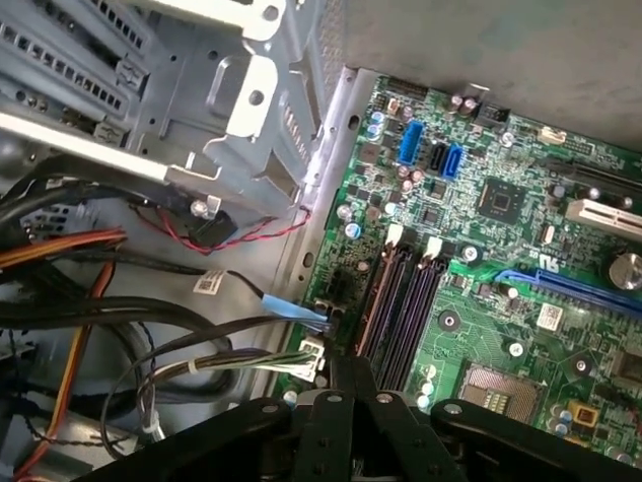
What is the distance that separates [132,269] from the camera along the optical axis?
24.1cm

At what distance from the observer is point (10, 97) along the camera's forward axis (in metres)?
0.174

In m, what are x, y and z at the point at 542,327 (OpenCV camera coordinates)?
(0.122, 0.048, 0.219)

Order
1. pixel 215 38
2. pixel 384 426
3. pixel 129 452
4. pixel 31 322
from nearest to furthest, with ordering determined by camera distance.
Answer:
pixel 384 426 < pixel 31 322 < pixel 129 452 < pixel 215 38

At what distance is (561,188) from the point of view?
21.4 cm

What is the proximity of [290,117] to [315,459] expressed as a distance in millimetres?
107

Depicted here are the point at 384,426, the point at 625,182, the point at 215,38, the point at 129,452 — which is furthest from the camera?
the point at 215,38

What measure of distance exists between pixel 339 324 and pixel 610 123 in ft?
0.573

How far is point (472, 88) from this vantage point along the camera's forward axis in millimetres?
209

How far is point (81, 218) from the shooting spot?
0.248 metres

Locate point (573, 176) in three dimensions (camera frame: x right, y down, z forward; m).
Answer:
(0.135, -0.035, 0.212)

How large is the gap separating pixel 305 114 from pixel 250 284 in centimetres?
10.2

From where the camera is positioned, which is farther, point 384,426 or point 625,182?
point 625,182

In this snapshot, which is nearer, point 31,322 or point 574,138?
point 31,322

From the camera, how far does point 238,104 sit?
0.083 metres

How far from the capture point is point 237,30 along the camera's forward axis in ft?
0.299

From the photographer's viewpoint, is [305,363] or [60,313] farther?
[305,363]

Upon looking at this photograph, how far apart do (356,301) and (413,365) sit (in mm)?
48

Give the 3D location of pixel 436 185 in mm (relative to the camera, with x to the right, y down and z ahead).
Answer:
(64, -31, 221)

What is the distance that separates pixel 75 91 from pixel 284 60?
13.9cm

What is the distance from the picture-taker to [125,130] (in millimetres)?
236

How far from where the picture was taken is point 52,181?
15.0 centimetres

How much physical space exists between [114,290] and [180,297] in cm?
4.0
